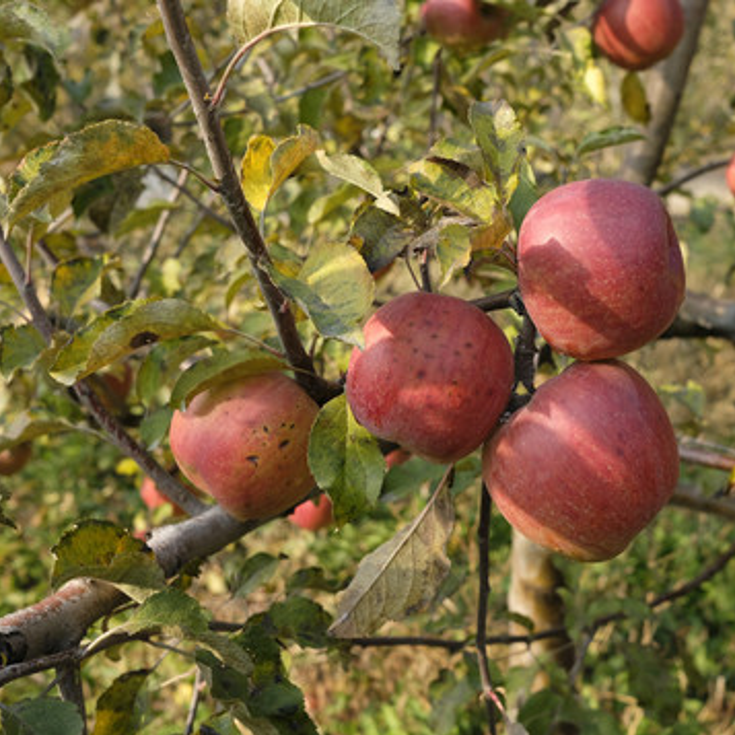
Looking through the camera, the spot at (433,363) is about 38.4 centimetres away.
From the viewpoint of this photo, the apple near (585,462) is 39.7 centimetres away.
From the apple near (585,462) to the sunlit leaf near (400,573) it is 9.3 centimetres.
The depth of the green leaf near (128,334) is 38.4 centimetres.
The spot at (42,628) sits 39.0 centimetres from the camera.
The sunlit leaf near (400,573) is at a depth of 42.3 centimetres.
